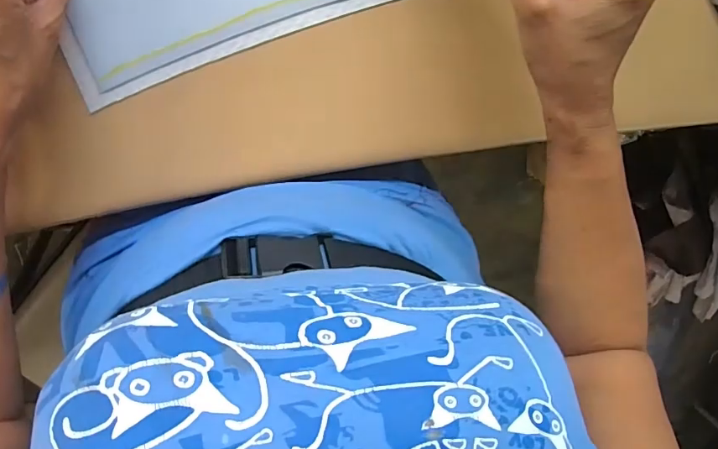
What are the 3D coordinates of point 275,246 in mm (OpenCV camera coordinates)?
(-41, 11, 254)

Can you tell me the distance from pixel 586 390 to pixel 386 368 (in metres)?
0.142

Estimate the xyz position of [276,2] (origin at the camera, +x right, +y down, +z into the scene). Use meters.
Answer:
(-0.041, -0.119, 0.254)

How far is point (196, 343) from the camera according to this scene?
0.174 meters

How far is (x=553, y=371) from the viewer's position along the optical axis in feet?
0.678

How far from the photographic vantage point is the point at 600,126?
225mm

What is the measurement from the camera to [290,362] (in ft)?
0.572

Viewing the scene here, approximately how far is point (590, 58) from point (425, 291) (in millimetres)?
125

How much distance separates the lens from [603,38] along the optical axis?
0.628 ft

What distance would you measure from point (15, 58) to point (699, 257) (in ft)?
3.327

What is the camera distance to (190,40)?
0.816 feet

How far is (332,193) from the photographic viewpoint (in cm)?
29.1

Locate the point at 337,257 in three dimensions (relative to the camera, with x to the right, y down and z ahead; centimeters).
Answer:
(-1.1, 1.7, 25.9)

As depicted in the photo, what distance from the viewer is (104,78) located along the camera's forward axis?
24.1cm

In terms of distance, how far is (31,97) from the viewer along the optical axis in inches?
7.47
